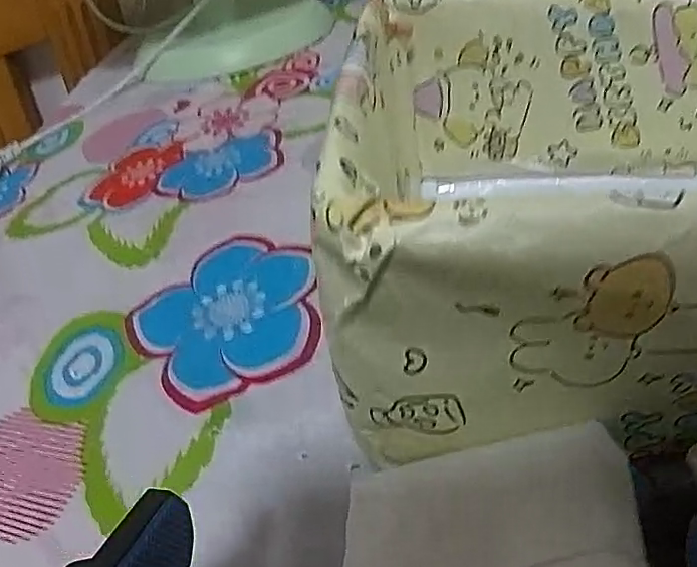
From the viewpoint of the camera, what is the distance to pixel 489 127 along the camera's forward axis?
0.25 meters

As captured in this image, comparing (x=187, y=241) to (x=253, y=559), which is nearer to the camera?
(x=253, y=559)

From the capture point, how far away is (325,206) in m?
0.12

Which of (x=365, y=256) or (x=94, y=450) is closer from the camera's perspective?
(x=365, y=256)

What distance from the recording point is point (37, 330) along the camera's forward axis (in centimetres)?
25.9

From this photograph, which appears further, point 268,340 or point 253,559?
point 268,340

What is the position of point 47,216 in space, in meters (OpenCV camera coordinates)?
(-0.178, -0.041, 0.332)

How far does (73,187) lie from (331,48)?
0.22m

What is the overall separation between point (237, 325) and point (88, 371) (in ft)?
0.22

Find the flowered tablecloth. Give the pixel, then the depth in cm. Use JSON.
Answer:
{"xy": [190, 322], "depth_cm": 24.7}

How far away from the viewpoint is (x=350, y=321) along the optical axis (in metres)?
0.13

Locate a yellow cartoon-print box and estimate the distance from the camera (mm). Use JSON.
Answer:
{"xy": [661, 261], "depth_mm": 107}

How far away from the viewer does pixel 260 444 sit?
198 mm

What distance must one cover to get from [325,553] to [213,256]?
0.15 m

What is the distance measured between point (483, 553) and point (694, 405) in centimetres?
7.2

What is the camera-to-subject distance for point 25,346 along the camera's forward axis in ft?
0.83

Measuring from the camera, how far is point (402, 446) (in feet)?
0.53

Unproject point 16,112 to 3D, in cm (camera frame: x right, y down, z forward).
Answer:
(-39.1, -20.0, 62.7)

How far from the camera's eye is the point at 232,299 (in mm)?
254
